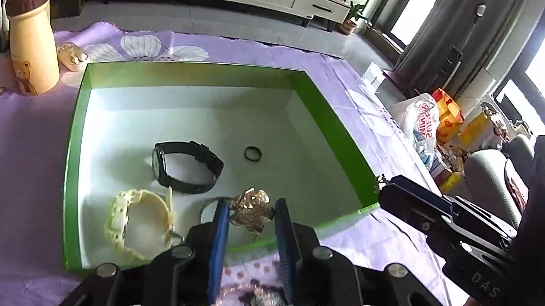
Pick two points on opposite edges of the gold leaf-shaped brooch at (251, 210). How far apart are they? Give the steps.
Physical span ≈ 2.3 cm
Endpoints: (251, 187), (251, 232)
Apparent span = 232 - 187 = 45 px
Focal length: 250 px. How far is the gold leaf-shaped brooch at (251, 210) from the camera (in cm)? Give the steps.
Distance = focal length × physical span / apparent span = 250 × 2.3 / 45 = 12.8 cm
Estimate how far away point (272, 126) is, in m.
0.34
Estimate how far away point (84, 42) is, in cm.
33.9
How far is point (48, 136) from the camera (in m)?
0.22
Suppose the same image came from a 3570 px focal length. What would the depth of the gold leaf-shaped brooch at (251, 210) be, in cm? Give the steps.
Distance = focal length × physical span / apparent span = 3570 × 2.3 / 45 = 182.5 cm
